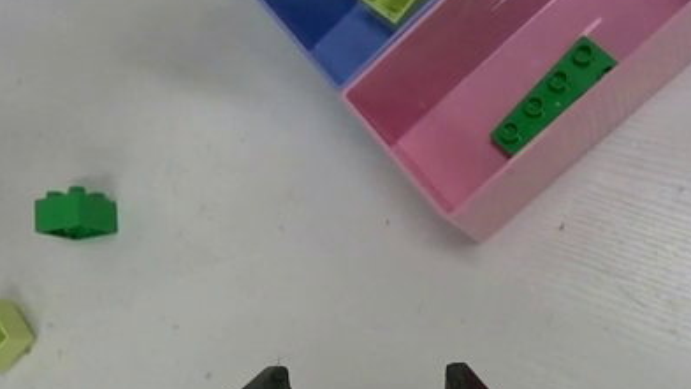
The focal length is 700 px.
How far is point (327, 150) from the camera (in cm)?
37.3
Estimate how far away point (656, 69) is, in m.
0.290
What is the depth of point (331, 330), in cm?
36.4
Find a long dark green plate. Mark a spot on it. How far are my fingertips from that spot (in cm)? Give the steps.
Where the fingertips would meet: pixel (369, 380), depth ≈ 14.9 cm
Long dark green plate: pixel (551, 97), depth ≈ 32.4 cm
Forward = object depth - fingertip depth = 32.4 - 14.9 = 17.5 cm
Right of the fingertips ≈ 7.9 cm
Down from the fingertips ≈ -10.9 cm
Straight-line distance = √(forward² + right² + down²) = √(17.5² + 7.9² + (-10.9)²) = 22.1 cm
